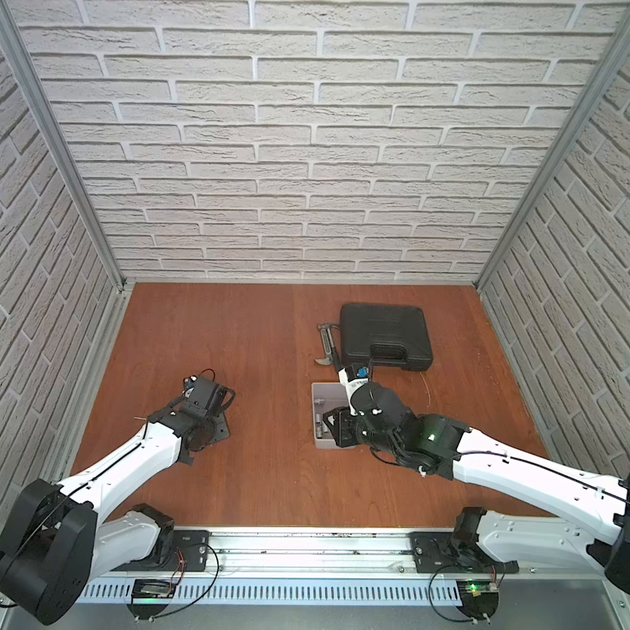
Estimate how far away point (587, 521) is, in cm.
43.9
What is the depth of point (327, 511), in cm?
80.8
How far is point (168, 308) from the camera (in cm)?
116.6
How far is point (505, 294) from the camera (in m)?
1.15
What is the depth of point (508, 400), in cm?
97.5
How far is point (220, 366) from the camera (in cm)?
102.8
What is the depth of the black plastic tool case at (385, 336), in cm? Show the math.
Opposite edges: (340, 334), (430, 339)
Actual size ~ 24.1 cm
Apparent size = sqrt((430 - 340)**2 + (339 - 334)**2) = 90 px
Focal length ~ 380 px
Depth = focal length * actual size / apparent size = 380 * 24.1 / 90 = 101.8 cm
